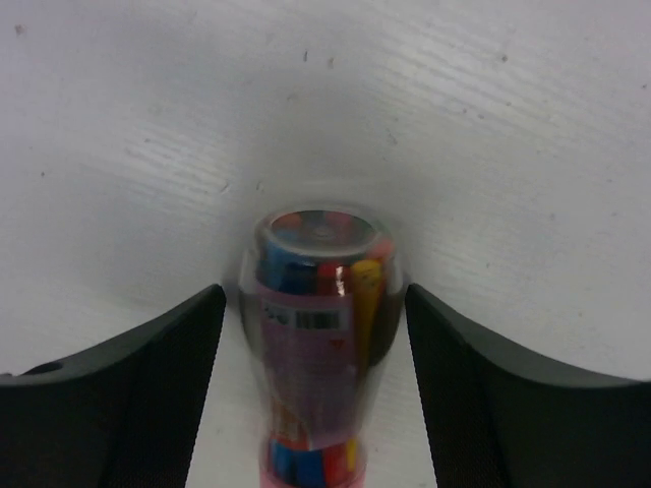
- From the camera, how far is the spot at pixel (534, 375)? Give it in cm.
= 6.7
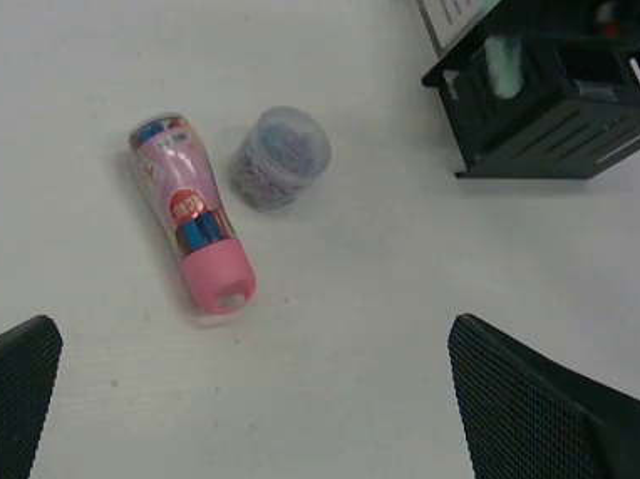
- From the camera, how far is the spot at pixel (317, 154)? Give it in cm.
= 46.7
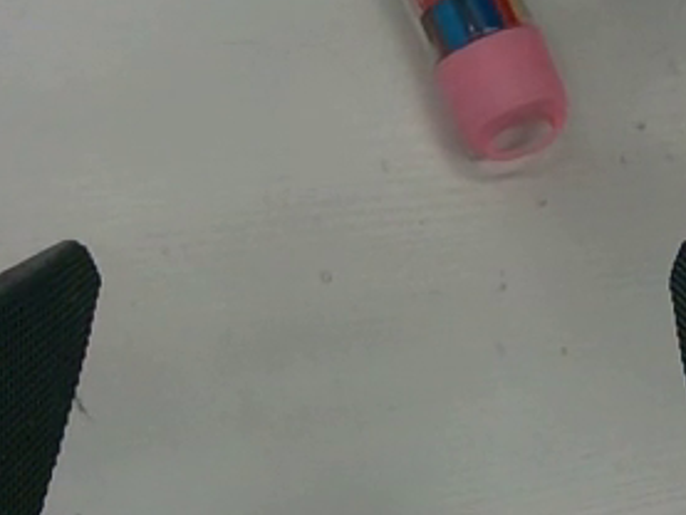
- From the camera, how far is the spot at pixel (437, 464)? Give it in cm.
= 35.0
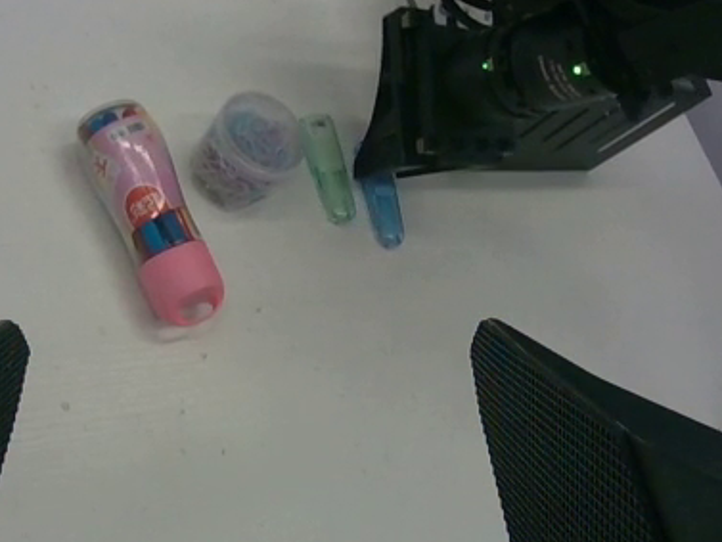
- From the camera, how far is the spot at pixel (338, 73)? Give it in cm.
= 59.5
